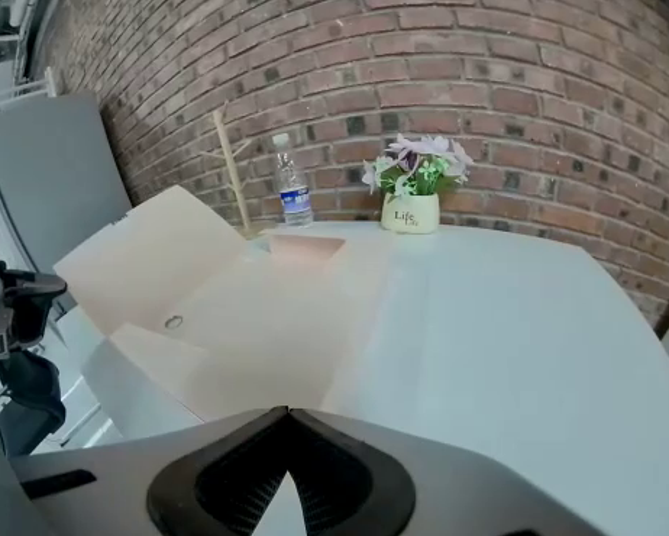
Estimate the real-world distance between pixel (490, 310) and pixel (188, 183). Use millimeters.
Approximately 922 millimeters.
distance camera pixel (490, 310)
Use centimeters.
Approximately 25.8 centimeters.
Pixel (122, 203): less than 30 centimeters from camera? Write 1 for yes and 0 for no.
0
